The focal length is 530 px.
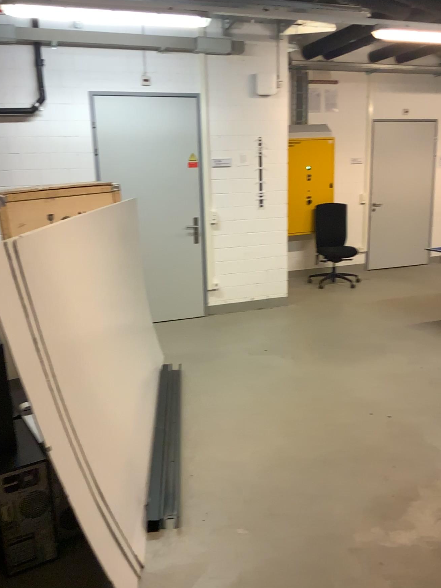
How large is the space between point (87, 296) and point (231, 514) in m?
1.25

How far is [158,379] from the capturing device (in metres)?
4.01

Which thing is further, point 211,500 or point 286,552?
point 211,500

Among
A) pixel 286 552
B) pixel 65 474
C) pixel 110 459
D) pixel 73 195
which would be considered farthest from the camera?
pixel 73 195

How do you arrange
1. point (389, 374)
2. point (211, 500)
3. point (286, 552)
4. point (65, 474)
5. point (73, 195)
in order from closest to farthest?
point (65, 474) < point (286, 552) < point (211, 500) < point (73, 195) < point (389, 374)

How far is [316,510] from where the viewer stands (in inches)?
97.3

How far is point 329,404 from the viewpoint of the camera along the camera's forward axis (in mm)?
3579

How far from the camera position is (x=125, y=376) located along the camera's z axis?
3.10 m

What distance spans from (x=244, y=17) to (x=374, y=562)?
13.3 ft

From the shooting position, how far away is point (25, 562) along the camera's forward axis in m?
2.15

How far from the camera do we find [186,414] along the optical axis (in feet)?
11.5

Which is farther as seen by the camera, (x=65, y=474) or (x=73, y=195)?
(x=73, y=195)

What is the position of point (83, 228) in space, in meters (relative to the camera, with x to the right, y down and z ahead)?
(-0.71, -0.34, 2.73)

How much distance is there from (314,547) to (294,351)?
250cm

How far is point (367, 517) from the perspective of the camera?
2.41 meters

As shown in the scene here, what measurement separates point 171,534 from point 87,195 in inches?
92.3

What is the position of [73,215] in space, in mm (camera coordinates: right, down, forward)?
(-754, -399, 2719)

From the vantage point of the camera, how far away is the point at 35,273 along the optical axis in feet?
6.47

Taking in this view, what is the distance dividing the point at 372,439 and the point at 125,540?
1.58 m

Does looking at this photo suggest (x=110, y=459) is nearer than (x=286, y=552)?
No

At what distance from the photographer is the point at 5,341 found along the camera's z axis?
1.71 metres

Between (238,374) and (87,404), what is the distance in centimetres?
202

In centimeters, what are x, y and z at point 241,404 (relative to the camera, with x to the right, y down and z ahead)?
(14, 75, 364)
